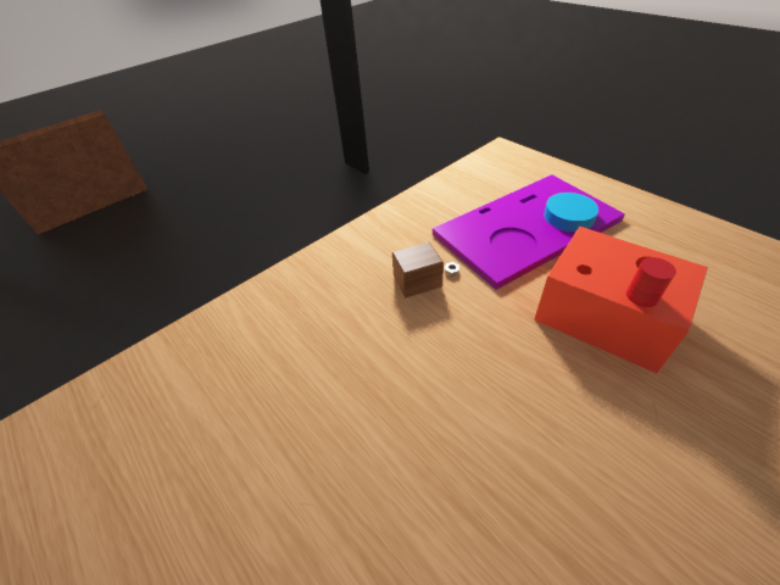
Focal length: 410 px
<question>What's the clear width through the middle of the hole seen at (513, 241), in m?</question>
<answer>0.047 m.</answer>
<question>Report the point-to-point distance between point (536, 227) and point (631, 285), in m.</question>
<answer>0.151 m.</answer>
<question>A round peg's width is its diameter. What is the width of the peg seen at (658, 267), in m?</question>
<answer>0.021 m.</answer>
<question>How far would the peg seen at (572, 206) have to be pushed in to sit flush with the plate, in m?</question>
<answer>0.014 m.</answer>
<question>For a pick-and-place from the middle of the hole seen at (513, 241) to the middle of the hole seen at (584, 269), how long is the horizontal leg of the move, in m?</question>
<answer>0.094 m.</answer>
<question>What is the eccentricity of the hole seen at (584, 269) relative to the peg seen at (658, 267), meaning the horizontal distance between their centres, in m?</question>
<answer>0.043 m.</answer>
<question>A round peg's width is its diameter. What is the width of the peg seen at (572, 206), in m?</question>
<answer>0.051 m.</answer>
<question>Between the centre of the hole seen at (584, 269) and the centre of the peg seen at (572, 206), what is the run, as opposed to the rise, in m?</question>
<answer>0.131 m.</answer>
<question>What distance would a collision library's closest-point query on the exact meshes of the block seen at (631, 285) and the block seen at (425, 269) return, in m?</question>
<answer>0.087 m.</answer>
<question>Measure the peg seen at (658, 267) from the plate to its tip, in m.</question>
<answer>0.028 m.</answer>
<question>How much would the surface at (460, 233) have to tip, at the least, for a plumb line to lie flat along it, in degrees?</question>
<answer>90 deg.</answer>
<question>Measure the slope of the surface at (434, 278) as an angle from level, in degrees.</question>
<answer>90 deg.</answer>
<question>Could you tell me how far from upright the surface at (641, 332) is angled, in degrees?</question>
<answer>0 deg.</answer>
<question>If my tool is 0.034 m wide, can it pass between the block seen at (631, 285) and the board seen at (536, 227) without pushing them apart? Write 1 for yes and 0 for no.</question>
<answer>0</answer>
